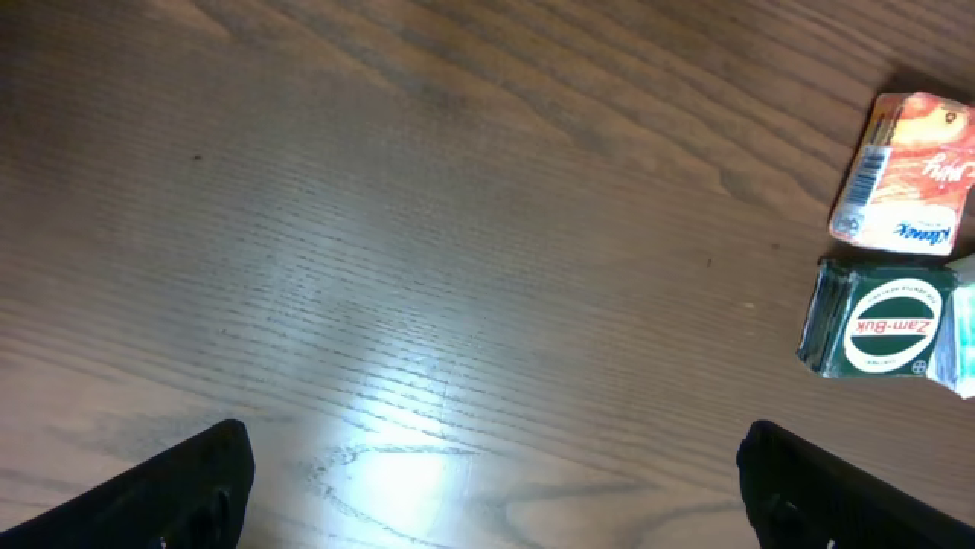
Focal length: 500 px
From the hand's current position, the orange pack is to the right.
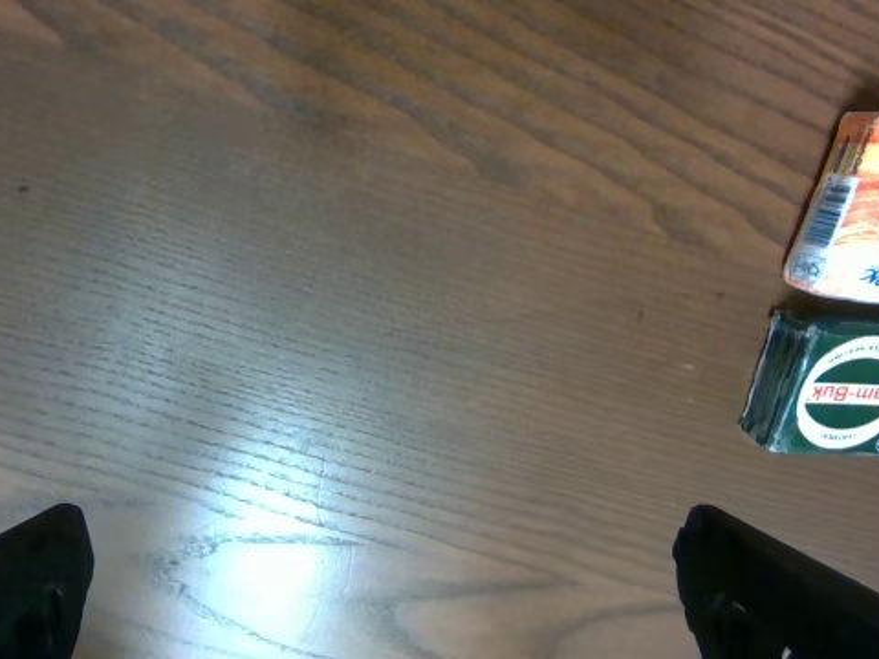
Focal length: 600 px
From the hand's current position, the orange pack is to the right.
